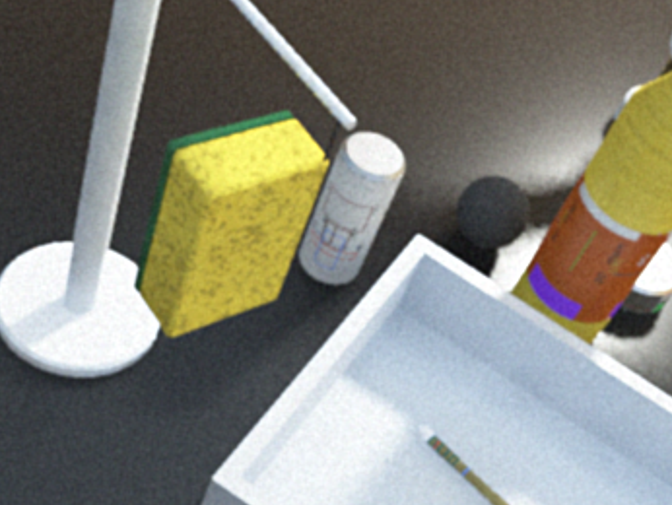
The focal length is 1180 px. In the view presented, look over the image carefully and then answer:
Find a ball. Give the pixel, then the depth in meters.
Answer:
(492,212), 1.041 meters

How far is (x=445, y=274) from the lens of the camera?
3.137 feet

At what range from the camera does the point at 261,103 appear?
1133 mm

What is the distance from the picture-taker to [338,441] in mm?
895

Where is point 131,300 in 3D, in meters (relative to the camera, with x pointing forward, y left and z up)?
(0.915, 0.157, -0.037)

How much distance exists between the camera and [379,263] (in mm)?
1038

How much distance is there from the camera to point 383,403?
0.93 metres

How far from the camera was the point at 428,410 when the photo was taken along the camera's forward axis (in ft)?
3.08

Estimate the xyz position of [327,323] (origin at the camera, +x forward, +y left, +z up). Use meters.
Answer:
(0.974, 0.007, -0.059)

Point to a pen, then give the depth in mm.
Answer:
(469,474), 898 mm

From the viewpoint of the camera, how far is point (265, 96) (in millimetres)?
1142

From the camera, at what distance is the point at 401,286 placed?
0.95m
